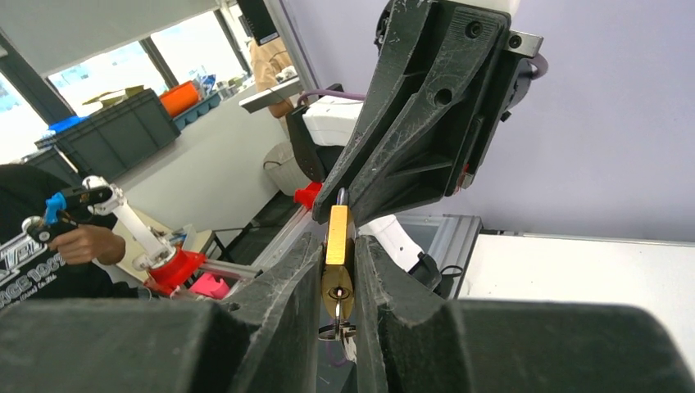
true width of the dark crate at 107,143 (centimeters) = 32.6
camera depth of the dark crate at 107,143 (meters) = 1.866
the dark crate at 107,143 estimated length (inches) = 22.3
